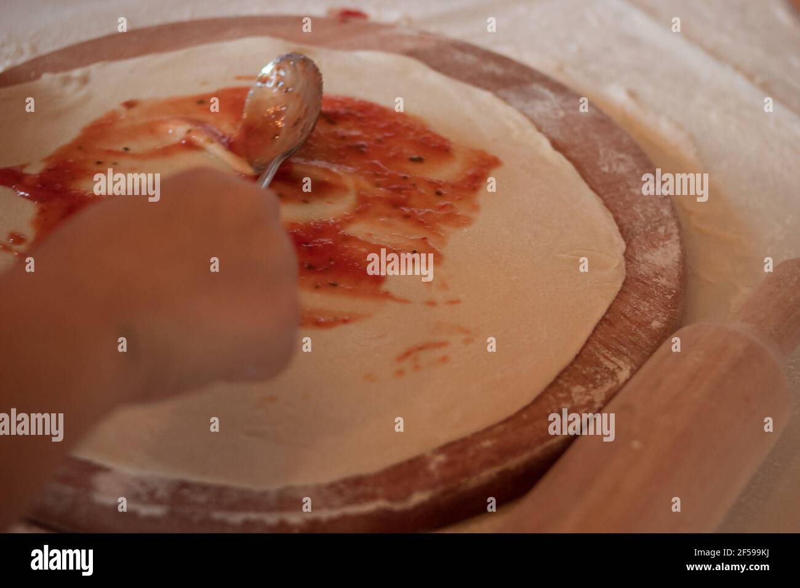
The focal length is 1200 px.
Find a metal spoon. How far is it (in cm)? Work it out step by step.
Pixel: (279, 112)
Endpoints: (258, 182), (301, 55)
Size in pixels = sqrt((301 - 258)^2 + (182 - 55)^2) = 134 px
True size: about 6.5 cm
Distance = focal length * true size / size in pixels = 1200 * 6.5 / 134 = 58.2 cm
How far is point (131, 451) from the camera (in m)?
0.440
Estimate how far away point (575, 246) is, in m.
0.538
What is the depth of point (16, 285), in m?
0.374
